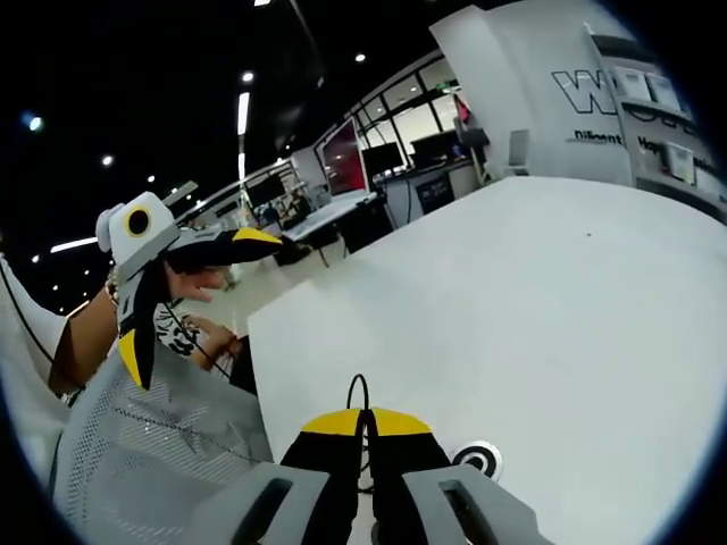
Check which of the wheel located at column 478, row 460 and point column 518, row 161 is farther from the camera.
point column 518, row 161

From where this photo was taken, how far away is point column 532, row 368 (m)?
0.174 m

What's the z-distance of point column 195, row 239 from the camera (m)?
0.193 m

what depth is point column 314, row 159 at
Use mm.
3982 mm

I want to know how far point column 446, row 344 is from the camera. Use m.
0.245 m

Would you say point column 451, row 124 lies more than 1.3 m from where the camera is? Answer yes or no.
yes

